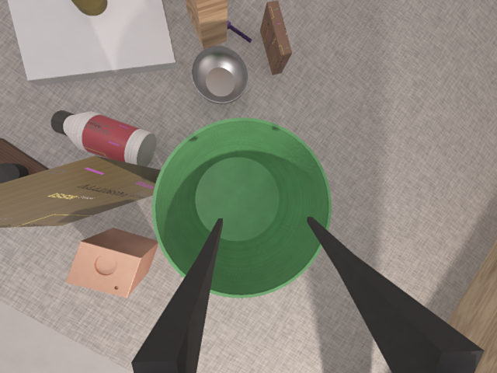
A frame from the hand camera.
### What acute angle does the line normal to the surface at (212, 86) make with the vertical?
roughly 1°

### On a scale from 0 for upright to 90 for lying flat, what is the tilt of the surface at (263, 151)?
roughly 14°

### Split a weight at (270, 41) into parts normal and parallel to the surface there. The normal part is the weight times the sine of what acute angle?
roughly 0°

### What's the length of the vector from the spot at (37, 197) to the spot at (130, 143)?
roughly 10.0 centimetres

